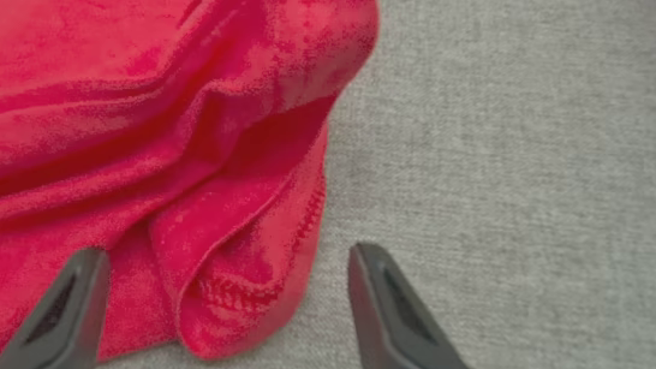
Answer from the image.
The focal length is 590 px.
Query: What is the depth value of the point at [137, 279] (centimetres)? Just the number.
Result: 12.5
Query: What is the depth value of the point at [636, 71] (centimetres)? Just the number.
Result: 17.7
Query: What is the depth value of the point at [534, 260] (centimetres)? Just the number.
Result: 14.4
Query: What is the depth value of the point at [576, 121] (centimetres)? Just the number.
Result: 16.6
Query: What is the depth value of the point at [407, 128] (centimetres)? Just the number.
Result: 16.1
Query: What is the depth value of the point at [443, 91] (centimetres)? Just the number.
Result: 16.8
